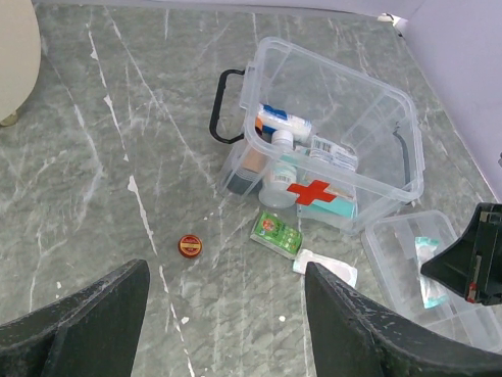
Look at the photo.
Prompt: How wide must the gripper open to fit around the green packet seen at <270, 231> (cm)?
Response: 3.7

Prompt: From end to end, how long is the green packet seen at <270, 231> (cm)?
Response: 6.1

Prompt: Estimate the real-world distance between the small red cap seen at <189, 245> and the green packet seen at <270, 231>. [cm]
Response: 9.8

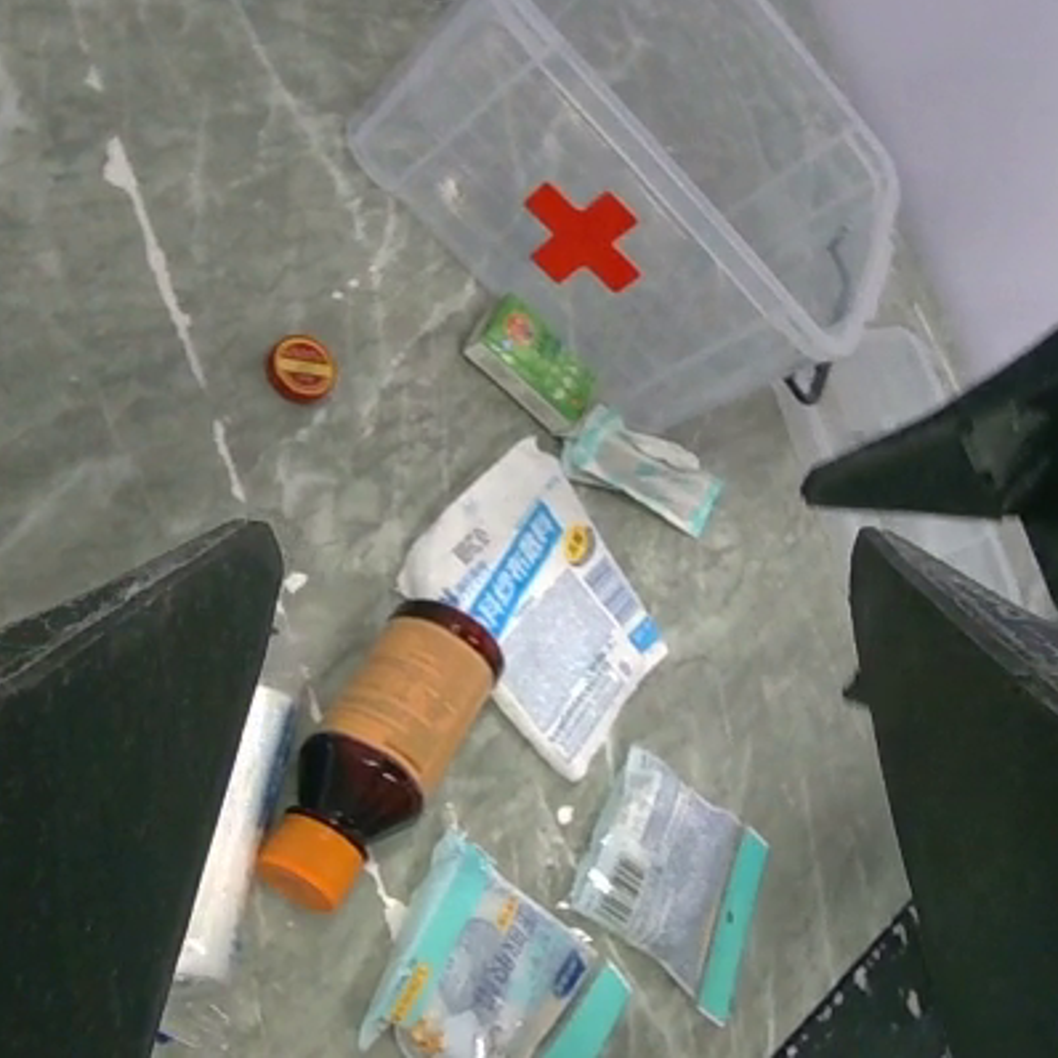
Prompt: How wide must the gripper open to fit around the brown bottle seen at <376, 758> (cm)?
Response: 4.0

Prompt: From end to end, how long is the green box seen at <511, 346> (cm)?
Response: 6.1

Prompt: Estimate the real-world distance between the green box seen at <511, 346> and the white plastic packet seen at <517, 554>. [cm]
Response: 9.2

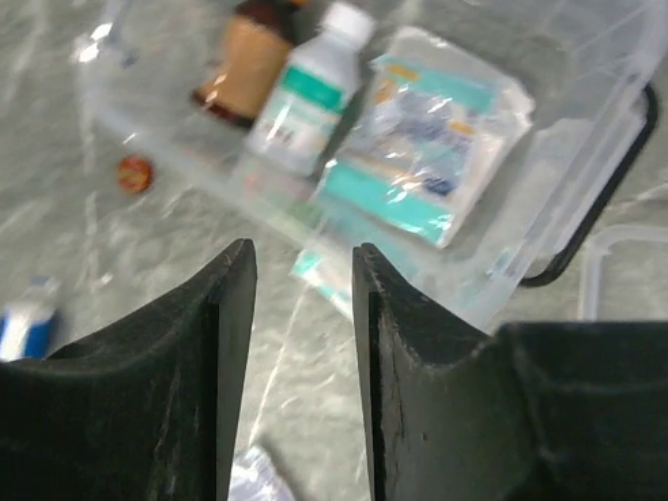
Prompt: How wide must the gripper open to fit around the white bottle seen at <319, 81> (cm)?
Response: 4.1

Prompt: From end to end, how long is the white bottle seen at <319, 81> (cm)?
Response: 9.9

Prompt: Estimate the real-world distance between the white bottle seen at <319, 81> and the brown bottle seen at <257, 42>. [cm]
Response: 4.3

